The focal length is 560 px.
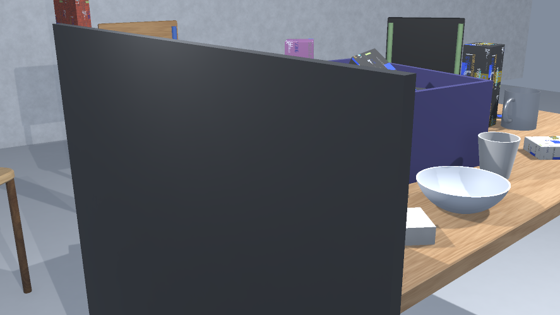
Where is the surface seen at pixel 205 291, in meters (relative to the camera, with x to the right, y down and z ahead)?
(-0.128, 0.230, 0.969)

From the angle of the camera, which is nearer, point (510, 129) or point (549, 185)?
point (549, 185)

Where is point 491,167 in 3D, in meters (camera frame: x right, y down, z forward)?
(0.390, 0.019, 1.038)

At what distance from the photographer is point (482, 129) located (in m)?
1.102

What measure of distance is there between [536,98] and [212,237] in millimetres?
895

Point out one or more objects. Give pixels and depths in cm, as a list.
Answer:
- cup (497, 152): 102.0 cm
- bowl (462, 186): 97.2 cm
- mug (520, 108): 136.5 cm

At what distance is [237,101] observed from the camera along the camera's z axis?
786mm

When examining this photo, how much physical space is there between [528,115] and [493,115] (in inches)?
3.26

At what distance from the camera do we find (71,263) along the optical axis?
2.220 meters

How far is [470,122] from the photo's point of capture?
1.076 m

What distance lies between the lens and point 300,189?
2.367ft

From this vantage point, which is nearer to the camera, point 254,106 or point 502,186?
point 254,106

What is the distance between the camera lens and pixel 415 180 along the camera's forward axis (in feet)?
3.399

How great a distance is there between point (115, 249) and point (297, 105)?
28.31 inches

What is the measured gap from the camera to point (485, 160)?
104.2 centimetres

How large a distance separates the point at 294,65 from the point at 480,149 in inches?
20.50

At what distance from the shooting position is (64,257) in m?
2.271

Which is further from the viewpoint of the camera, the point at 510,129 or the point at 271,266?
the point at 510,129
